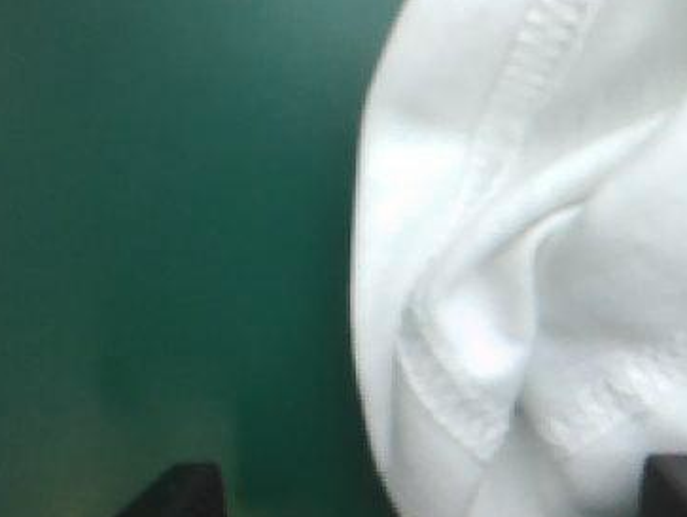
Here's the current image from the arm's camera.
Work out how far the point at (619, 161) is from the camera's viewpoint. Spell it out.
four inches
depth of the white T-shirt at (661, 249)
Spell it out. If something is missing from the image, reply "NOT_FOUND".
four inches
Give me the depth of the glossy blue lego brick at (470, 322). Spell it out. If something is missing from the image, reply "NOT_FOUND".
NOT_FOUND
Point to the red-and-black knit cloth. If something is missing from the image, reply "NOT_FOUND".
NOT_FOUND
